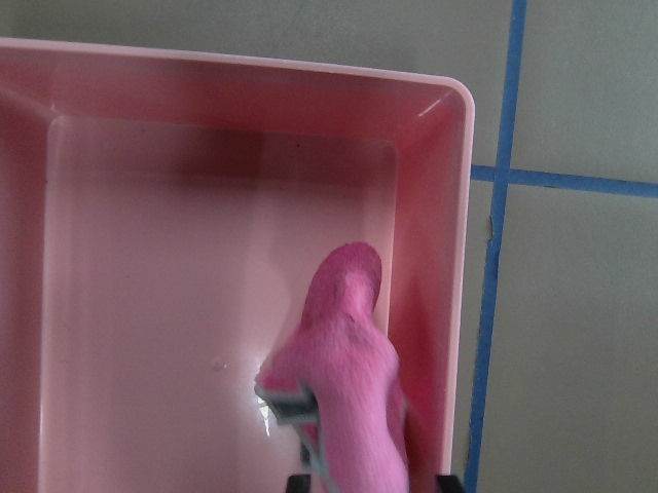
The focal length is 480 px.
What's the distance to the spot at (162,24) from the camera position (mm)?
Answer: Around 304 mm.
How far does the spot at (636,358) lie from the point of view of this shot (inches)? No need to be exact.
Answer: Around 14 in.
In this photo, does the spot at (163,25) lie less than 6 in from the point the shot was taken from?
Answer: Nope.
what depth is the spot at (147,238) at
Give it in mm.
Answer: Around 304 mm.
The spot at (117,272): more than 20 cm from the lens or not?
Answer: Yep.
